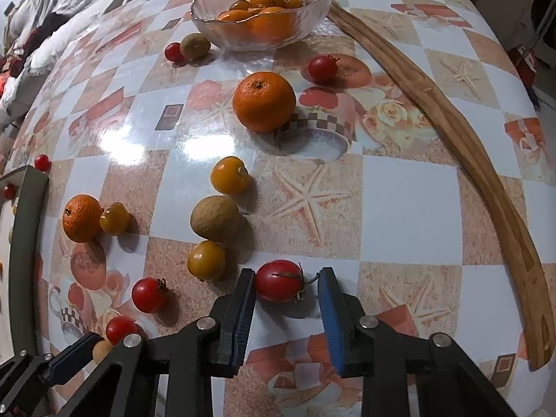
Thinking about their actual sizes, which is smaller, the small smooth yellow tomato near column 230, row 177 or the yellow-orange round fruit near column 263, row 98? The small smooth yellow tomato.
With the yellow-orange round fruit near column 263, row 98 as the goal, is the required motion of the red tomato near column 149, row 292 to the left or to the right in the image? Right.
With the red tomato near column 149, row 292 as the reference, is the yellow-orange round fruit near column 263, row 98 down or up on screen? Up.
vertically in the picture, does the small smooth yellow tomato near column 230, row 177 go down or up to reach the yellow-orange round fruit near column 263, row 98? Up.
